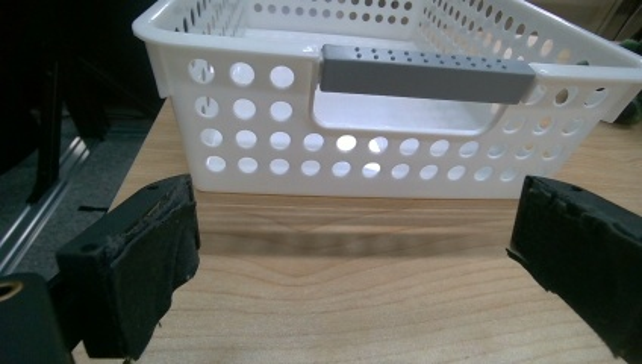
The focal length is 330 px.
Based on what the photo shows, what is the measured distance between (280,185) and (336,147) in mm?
36

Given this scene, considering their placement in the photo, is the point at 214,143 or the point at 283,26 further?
the point at 283,26

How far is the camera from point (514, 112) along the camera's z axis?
0.506ft

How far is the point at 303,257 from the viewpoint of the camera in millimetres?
146

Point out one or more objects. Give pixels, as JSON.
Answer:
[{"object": "perforated basket", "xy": [424, 72]}]

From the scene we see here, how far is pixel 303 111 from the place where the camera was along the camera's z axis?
0.147 m

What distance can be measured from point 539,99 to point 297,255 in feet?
0.434

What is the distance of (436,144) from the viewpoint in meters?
0.170

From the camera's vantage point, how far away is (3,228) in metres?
0.890

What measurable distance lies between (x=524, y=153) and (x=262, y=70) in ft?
0.466

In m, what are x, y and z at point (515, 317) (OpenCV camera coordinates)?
(0.081, 0.056, 0.136)

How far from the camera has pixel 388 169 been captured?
0.172m

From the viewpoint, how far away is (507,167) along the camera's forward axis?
17.8cm

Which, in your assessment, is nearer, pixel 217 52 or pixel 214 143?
pixel 217 52

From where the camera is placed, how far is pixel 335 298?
133 millimetres

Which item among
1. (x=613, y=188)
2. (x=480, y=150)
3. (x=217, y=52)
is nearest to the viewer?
(x=217, y=52)

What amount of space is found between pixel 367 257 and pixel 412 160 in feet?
0.183

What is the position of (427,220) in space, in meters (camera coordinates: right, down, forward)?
(0.056, 0.020, 0.172)
